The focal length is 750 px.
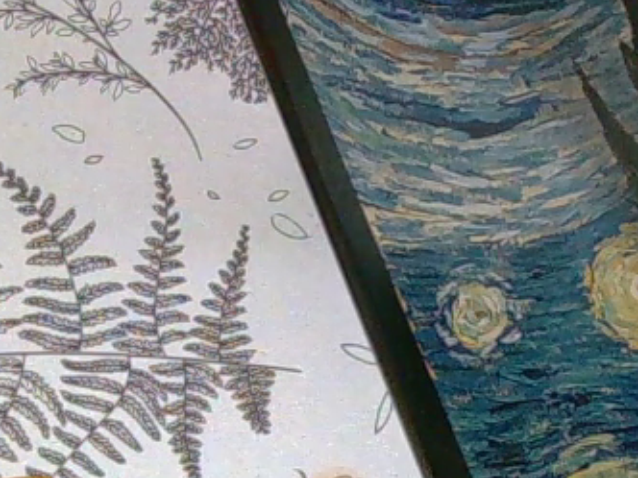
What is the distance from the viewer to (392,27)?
0.328 ft

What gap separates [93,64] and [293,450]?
0.108 metres

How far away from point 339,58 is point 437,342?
0.130ft

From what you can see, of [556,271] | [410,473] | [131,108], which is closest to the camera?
[556,271]

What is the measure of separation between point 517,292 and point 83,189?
0.131 m

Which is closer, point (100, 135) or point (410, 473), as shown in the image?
point (410, 473)

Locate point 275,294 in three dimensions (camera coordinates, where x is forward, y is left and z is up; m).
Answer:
(0.184, 0.010, -0.013)

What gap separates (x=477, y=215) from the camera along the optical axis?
9.6cm

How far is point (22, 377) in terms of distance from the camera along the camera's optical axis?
0.190 meters

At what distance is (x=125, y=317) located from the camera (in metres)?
0.189

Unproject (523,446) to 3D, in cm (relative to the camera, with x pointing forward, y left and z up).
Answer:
(9.3, -2.6, -2.6)

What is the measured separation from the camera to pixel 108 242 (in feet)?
0.629

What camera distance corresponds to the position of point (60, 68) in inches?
7.85

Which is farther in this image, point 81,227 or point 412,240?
point 81,227

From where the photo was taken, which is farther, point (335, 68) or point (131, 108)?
point (131, 108)

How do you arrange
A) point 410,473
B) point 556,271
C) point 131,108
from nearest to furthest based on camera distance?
point 556,271, point 410,473, point 131,108

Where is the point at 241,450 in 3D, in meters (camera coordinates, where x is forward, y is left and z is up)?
(0.181, 0.018, -0.050)

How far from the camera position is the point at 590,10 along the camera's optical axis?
3.80 inches

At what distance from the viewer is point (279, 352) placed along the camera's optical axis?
0.182 meters

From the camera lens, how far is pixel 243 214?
18.8cm

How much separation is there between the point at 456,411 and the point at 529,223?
0.026m

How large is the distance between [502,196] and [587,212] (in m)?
0.011

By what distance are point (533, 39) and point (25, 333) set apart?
0.475 ft
